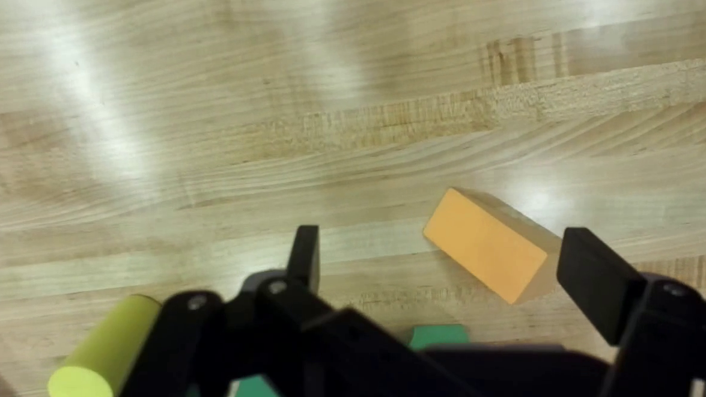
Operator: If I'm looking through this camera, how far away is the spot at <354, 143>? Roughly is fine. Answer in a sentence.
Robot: Its depth is about 28 centimeters.
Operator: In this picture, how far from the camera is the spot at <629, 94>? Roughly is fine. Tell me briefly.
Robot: 26 centimeters from the camera.
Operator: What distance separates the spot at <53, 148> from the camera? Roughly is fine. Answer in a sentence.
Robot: The depth is 29 centimeters.
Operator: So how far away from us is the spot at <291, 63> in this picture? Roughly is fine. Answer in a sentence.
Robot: It's about 26 centimeters away.
